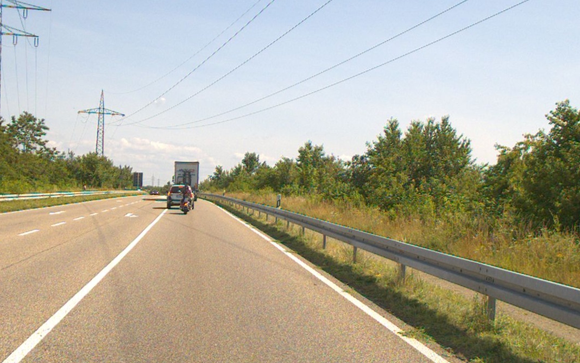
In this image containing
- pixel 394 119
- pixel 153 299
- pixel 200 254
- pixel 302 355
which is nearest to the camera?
pixel 302 355

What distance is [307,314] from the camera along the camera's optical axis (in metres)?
10.8

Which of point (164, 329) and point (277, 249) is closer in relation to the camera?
point (164, 329)

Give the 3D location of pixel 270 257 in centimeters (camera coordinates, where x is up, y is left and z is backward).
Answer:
(-160, 43, -1928)

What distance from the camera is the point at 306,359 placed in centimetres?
779

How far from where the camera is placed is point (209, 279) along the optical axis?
47.3 feet

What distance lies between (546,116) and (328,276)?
11604 mm

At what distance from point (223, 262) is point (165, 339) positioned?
29.6ft

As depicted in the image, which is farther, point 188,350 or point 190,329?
point 190,329

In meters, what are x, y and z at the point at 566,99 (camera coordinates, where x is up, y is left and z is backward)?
(2.10, -7.45, -24.34)

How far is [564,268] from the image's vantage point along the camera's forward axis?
17.1 metres

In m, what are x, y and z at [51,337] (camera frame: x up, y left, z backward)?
(-1.48, 2.37, -8.59)

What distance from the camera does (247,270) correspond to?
16.1 m

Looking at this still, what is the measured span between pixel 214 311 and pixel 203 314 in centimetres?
36

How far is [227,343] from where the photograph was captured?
28.0ft

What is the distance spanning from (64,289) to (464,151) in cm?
6056

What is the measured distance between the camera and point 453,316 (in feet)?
33.4

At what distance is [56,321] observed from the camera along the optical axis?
31.0ft

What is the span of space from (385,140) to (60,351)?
65160 mm

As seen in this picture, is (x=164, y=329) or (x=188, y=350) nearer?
(x=188, y=350)

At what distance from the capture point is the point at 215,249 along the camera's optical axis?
21239mm

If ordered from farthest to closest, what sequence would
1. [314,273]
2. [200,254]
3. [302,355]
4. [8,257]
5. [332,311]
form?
[200,254], [8,257], [314,273], [332,311], [302,355]

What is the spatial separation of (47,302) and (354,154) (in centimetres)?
6038
